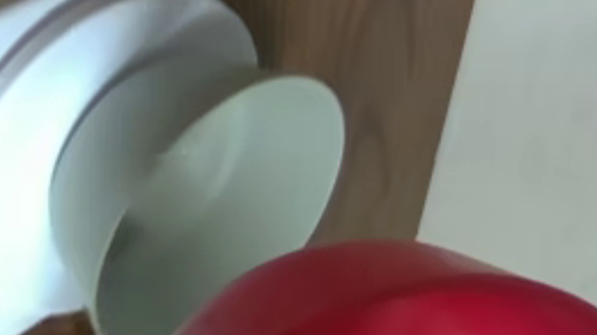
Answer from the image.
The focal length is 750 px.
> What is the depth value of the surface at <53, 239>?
~26.8 cm
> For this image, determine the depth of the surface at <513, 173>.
~58.3 cm
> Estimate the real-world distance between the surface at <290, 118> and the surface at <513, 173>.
~33.2 cm
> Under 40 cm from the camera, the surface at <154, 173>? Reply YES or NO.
YES
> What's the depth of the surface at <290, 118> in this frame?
~29.1 cm
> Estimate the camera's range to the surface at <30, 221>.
~25.6 cm
